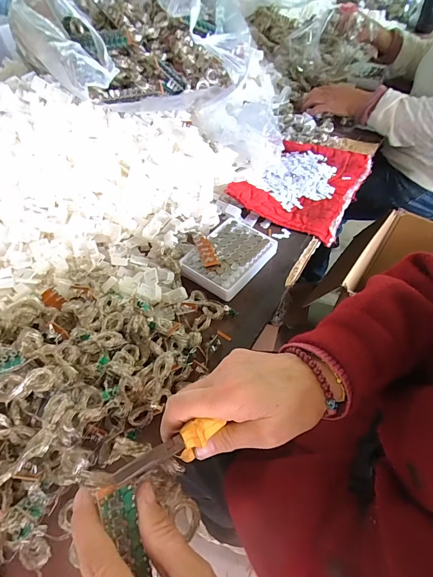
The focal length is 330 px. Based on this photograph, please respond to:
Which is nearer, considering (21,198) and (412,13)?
(21,198)

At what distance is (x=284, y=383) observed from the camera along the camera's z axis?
0.24 metres

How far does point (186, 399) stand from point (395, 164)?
979 millimetres

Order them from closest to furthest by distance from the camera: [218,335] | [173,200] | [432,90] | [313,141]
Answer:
1. [218,335]
2. [173,200]
3. [313,141]
4. [432,90]

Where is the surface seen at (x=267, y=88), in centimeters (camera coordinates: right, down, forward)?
(13.5, -52.5, 85.5)

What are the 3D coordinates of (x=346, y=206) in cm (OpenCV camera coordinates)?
(24.4, -15.4, 61.0)

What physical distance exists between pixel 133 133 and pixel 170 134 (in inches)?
2.48

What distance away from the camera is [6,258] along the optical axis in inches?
17.48

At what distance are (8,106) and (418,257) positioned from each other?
58.8 cm

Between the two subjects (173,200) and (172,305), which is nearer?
(172,305)

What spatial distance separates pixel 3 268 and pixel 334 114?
79.2 centimetres

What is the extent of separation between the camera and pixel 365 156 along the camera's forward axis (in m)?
0.71

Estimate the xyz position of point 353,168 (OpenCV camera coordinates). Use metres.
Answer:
(0.285, -0.250, 0.679)

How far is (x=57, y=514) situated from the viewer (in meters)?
0.31

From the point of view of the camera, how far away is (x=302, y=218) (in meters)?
0.58

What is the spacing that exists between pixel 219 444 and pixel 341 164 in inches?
25.18

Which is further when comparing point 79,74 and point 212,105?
point 212,105

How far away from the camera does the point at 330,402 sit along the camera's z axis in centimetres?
23.8

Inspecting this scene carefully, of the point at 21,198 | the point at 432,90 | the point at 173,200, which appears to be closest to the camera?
the point at 21,198

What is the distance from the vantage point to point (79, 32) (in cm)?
57.5

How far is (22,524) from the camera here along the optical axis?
0.29 m

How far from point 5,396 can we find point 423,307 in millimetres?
412

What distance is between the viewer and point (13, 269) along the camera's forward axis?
44.1 centimetres
